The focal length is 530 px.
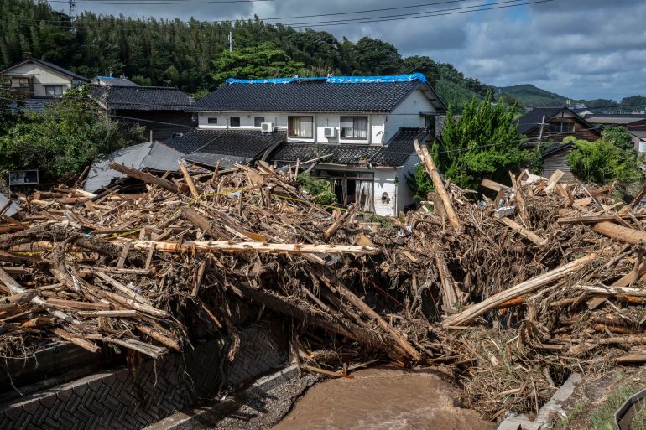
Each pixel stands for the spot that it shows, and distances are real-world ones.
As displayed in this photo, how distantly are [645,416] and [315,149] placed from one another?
1931cm

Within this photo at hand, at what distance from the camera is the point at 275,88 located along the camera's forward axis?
27562 millimetres

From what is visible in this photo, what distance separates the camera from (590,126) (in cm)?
3584

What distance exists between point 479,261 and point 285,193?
4.32 metres

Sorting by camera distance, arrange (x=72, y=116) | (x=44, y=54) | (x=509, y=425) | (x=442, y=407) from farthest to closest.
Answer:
(x=44, y=54), (x=72, y=116), (x=442, y=407), (x=509, y=425)

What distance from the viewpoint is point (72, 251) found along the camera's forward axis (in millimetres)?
7703

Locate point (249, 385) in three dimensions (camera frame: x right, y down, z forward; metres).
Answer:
(-1.16, 2.69, 8.30)

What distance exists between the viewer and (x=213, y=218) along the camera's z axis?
912cm

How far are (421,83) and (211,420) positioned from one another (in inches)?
801

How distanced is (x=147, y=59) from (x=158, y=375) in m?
45.3

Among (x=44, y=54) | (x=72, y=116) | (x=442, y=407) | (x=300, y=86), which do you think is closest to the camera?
(x=442, y=407)

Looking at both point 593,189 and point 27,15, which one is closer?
point 593,189

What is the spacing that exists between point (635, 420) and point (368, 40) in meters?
62.8

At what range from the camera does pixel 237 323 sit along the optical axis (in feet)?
27.7

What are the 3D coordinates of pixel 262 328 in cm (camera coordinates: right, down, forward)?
(-101, 189, 877)

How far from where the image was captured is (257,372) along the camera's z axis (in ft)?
28.4

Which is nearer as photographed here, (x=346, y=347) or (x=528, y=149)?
(x=346, y=347)

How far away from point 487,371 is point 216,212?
5.27 meters

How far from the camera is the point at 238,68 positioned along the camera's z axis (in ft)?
139

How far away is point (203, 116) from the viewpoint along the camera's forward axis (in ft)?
91.7

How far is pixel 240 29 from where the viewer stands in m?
58.5

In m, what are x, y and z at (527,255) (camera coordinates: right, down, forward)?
(4.17, 0.82, 10.75)

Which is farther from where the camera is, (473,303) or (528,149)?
(528,149)
